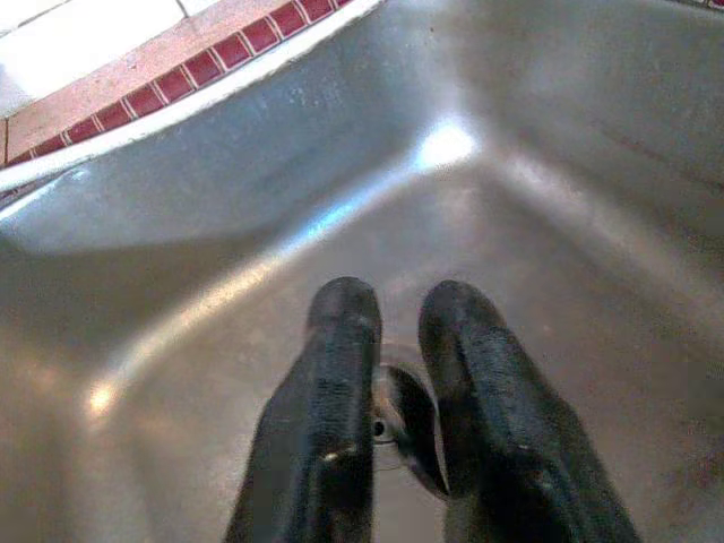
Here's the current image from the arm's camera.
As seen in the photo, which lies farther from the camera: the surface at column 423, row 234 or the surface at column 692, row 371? The surface at column 423, row 234
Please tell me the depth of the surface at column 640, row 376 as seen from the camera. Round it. Roughly 26 cm
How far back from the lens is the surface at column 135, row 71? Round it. Roughly 29 cm
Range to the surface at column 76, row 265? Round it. Roughly 28 cm
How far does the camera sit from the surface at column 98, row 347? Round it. Roughly 31 cm
